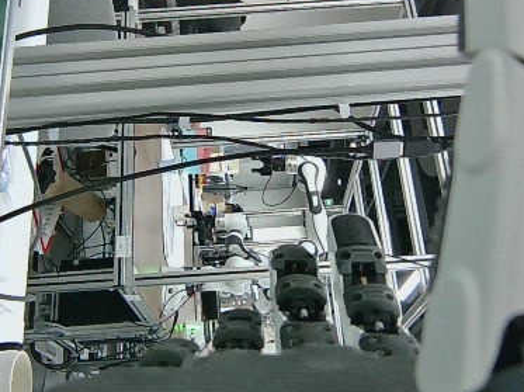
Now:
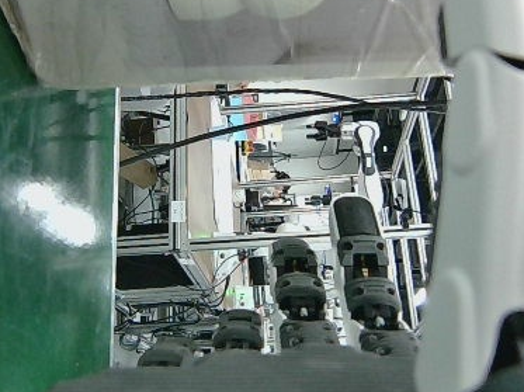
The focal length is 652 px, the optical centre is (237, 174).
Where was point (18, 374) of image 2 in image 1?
out of view
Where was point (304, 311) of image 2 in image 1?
on the gripper
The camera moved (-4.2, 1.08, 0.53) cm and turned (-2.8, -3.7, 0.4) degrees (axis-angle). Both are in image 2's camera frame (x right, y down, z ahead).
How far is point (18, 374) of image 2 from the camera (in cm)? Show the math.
Same point in image 1: out of view, so can't triangulate
Depth by eye ≈ 19.4 cm
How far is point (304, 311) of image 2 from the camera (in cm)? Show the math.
Same point in image 1: it moves with the camera, so can't triangulate
Depth by eye ≈ 21.6 cm
